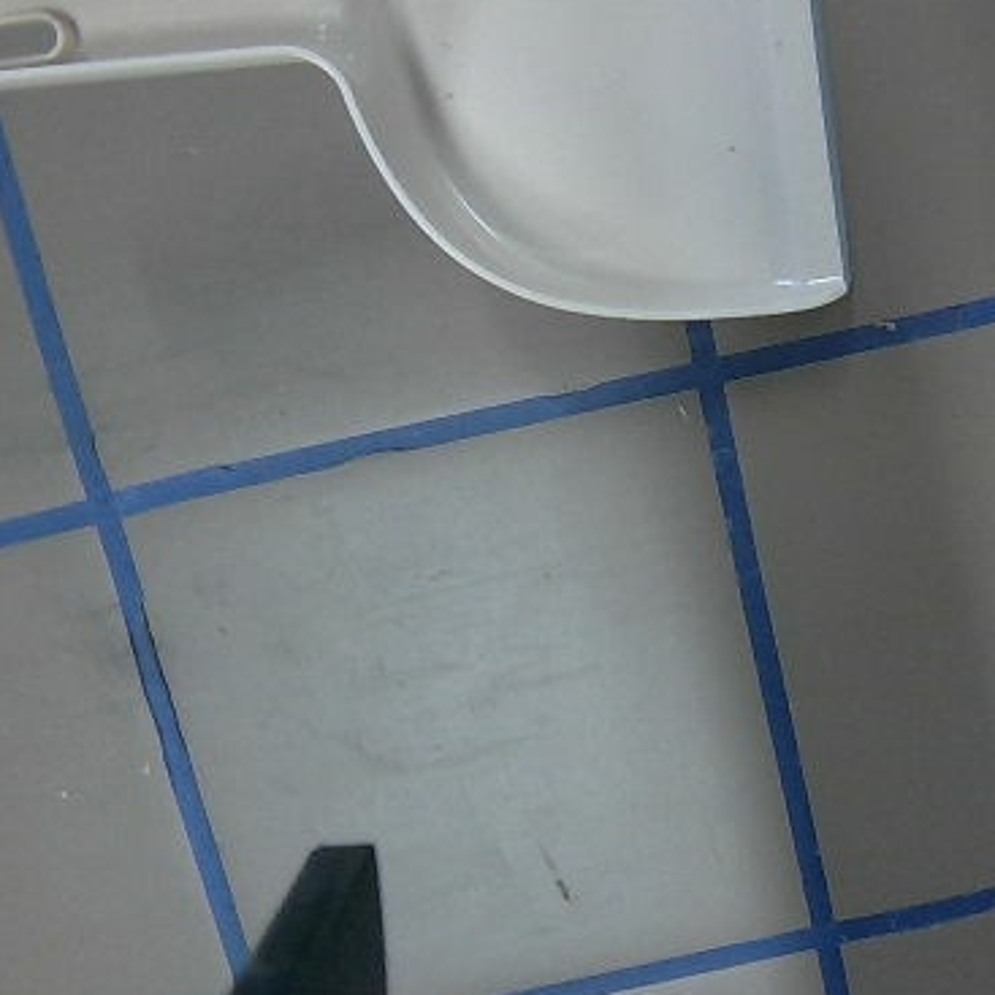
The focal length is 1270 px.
[request] Work out how far left or right the dustpan at <578, 77> is from the claw.
[reply] Seen from the wrist camera, the dustpan at <578, 77> is offset from the fingertips by 5.2 cm to the left.
[request] Would the dustpan at <578, 77> remain out ahead of the end effector after it moves 60 cm forward? Yes or no?
[reply] No
